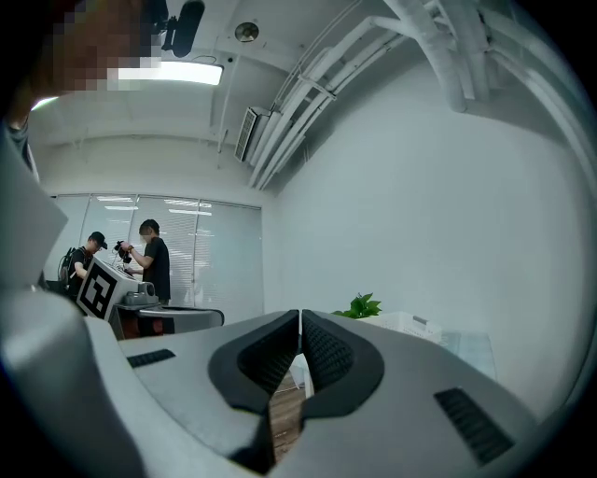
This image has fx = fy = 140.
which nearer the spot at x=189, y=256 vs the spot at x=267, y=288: The spot at x=189, y=256.
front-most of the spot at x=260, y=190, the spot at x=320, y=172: The spot at x=320, y=172.
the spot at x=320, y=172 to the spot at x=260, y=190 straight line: 4.8 ft.
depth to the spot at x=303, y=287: 5.6 ft.
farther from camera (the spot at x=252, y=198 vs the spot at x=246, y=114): The spot at x=252, y=198.
